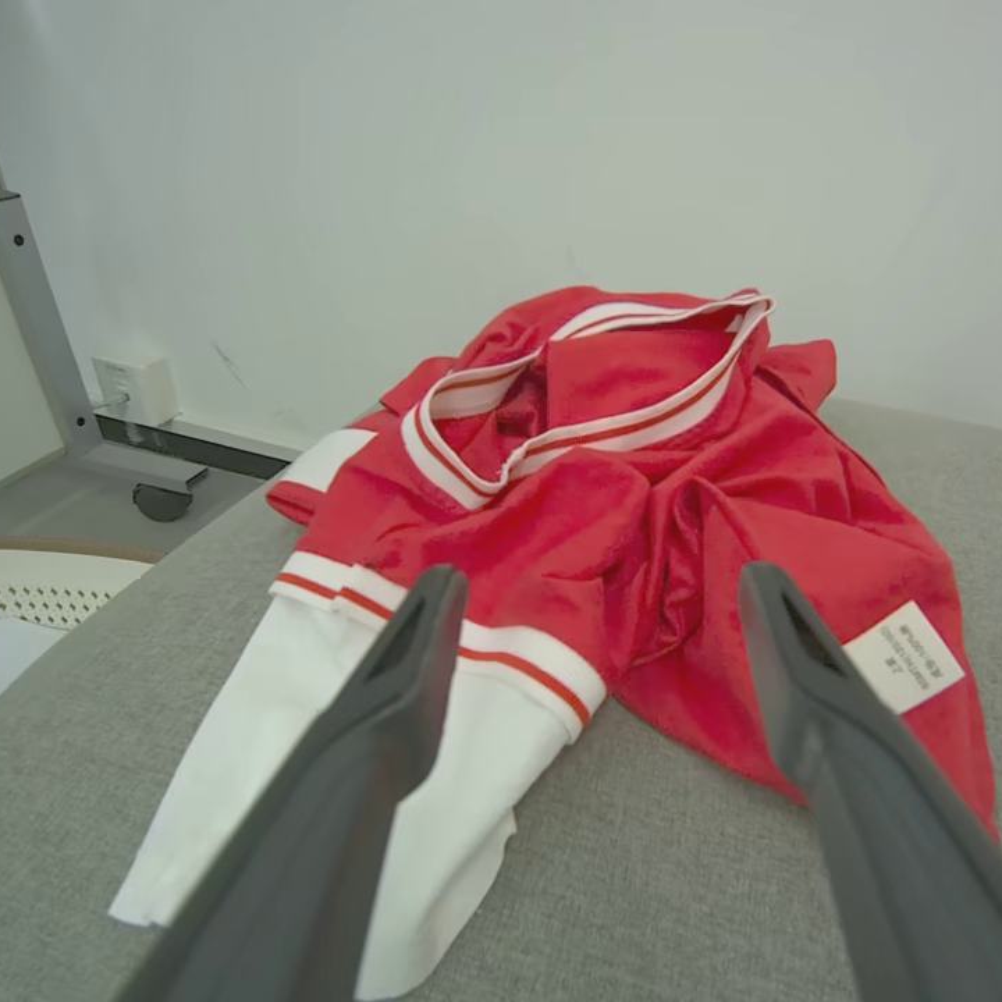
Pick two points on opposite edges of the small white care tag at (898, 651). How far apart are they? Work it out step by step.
Physical size: about 2.5 cm
Opposite edges: (879, 622), (930, 698)
Size in the image = sqrt((930 - 879)^2 + (698 - 622)^2) = 92 px
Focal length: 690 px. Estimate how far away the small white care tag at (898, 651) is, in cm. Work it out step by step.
Depth = focal length * physical size / size in the image = 690 * 2.5 / 92 = 18.8 cm
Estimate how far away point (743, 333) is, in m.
0.287
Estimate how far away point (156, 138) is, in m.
0.774
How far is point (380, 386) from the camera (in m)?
0.843
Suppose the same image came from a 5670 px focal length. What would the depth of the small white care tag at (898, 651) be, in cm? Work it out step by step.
Depth = focal length * physical size / size in the image = 5670 * 2.5 / 92 = 154.1 cm
